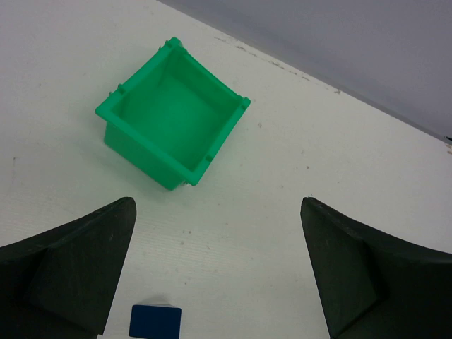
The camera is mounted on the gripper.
Operator: If the image were mistakenly rotated 180 degrees, which side of centre would the larger blue block at (151, 321) land on, right or left? Return JSON.
Robot: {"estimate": "right"}
Operator: If something struck the larger blue block at (151, 321) on its left as seen in the photo, would the larger blue block at (151, 321) move toward the middle or the edge of the frame? Return JSON.
Robot: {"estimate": "the middle"}
